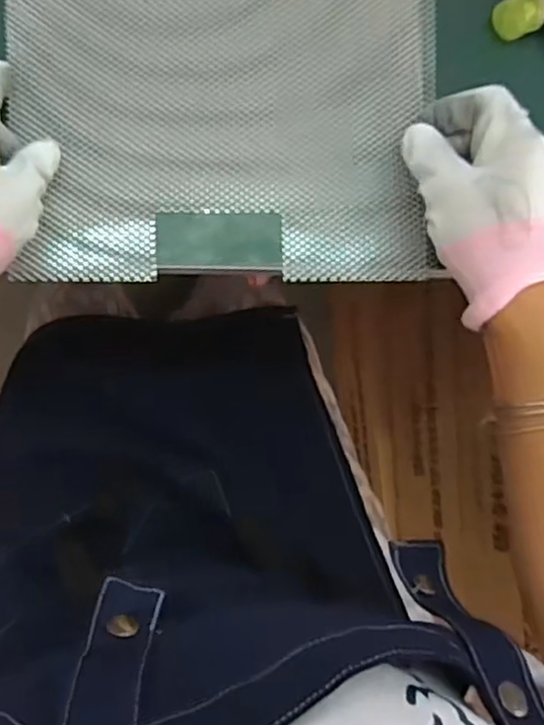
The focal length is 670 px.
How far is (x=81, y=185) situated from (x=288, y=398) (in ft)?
0.888

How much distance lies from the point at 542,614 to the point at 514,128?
25.0cm

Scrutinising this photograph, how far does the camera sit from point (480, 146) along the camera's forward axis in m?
0.375

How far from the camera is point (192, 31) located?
0.407 metres

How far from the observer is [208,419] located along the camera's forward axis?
56.3cm

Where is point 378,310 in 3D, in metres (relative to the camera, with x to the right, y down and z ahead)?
(0.143, -0.073, 1.002)

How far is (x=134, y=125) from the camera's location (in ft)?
1.306

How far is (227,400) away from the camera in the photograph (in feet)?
1.855

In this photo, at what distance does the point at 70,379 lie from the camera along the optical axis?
1.860ft

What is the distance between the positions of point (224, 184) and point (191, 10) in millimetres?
106

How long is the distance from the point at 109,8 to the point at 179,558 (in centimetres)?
37.1

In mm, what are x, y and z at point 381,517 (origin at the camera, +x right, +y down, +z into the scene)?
(89, 134, 605)

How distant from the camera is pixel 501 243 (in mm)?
354

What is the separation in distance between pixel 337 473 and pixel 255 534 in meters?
0.103

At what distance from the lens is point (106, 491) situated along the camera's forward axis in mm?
534

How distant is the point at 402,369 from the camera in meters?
0.989

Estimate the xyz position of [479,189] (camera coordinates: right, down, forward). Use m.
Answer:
(0.098, -0.085, 0.355)
